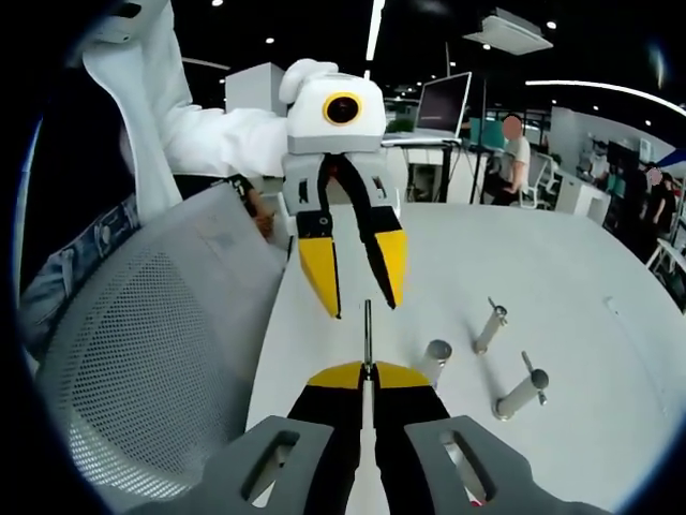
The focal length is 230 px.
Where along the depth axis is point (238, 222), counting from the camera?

28.4 cm

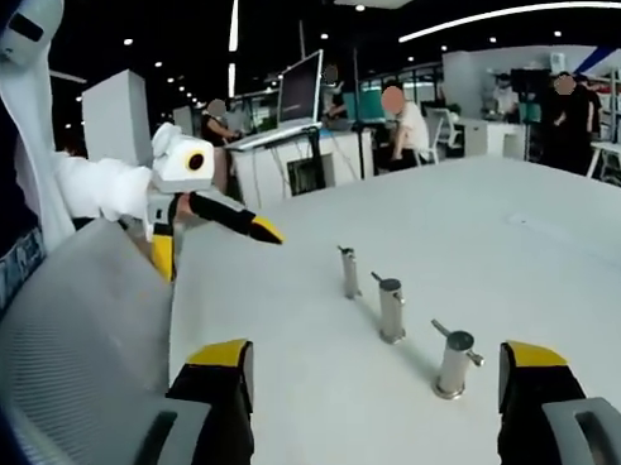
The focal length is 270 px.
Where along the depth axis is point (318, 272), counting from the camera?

37.1 cm

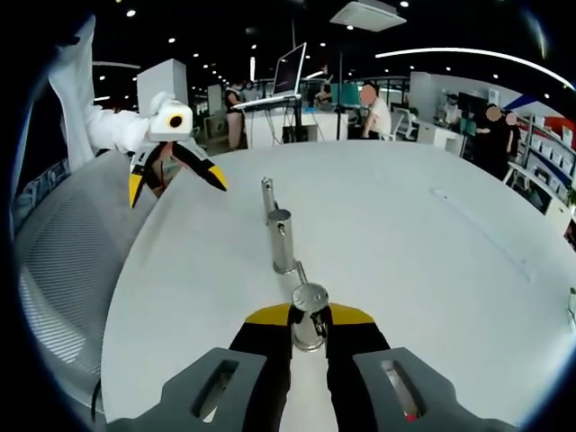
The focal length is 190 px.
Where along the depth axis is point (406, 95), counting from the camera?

381.4 cm

